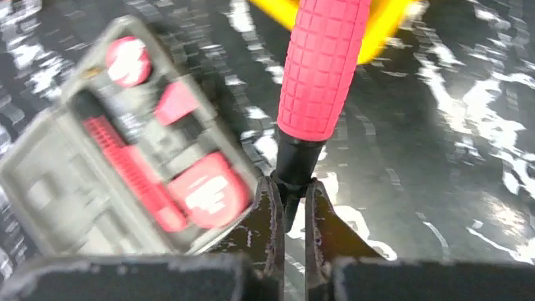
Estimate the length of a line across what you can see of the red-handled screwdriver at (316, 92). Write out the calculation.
Physical size ≈ 2.0 cm
Opposite edges: (282, 84), (344, 100)
Apparent size = √((344 - 282)² + (100 - 84)²) = 64 px
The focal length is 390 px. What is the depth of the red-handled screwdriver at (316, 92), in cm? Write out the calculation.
Depth = focal length × physical size / apparent size = 390 × 2.0 / 64 = 12.2 cm
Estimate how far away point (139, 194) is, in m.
0.364
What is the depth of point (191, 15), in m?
0.334
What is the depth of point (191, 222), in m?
0.365
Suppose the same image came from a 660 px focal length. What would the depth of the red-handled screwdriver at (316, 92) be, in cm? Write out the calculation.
Depth = focal length × physical size / apparent size = 660 × 2.0 / 64 = 20.6 cm
